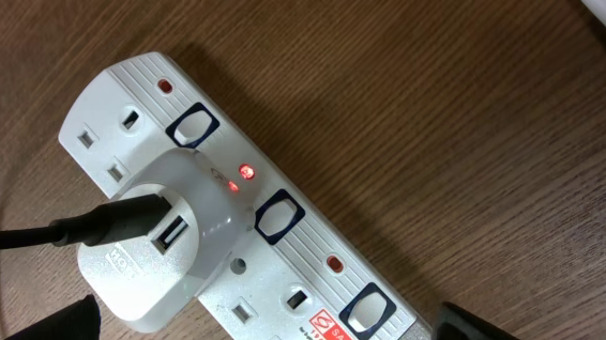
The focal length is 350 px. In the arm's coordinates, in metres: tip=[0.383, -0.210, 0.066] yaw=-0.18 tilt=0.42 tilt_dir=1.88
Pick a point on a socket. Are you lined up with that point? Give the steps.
Socket: at (281, 246)
Spot straight below the gripper: (292, 267)
Offset right in the image ~ -0.006 m
Offset up in the image ~ 0.008 m
Image right, in the arm's axes = (cos(yaw), sin(yaw)) = (cos(-0.18), sin(-0.18)) = (0.984, -0.179)
Image up, in the arm's axes = (-sin(yaw), cos(yaw)) = (0.179, 0.984)
Move = offset right * image right + offset up * image up = -0.006 * (0.984, -0.179) + 0.008 * (0.179, 0.984) = (-0.004, 0.009) m
Target = tip + move = (0.383, -0.210) + (-0.004, 0.009) = (0.379, -0.201) m
Length of the move = sqrt((-0.004)**2 + 0.009**2) = 0.010 m
Lined up (within 0.02 m)? 0.010 < 0.02, so yes
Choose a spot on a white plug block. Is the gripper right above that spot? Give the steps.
White plug block: at (157, 262)
Spot straight below the gripper: (292, 267)
Offset right in the image ~ -0.043 m
Offset up in the image ~ 0.007 m
Image right, in the arm's axes = (cos(yaw), sin(yaw)) = (cos(-0.18), sin(-0.18)) = (0.984, -0.179)
Image up, in the arm's axes = (-sin(yaw), cos(yaw)) = (0.179, 0.984)
Move = offset right * image right + offset up * image up = -0.043 * (0.984, -0.179) + 0.007 * (0.179, 0.984) = (-0.041, 0.015) m
Target = tip + move = (0.383, -0.210) + (-0.041, 0.015) = (0.342, -0.195) m
Length of the move = sqrt((-0.041)**2 + 0.015**2) = 0.044 m
Lined up (within 0.02 m)? 0.044 >= 0.02, so no
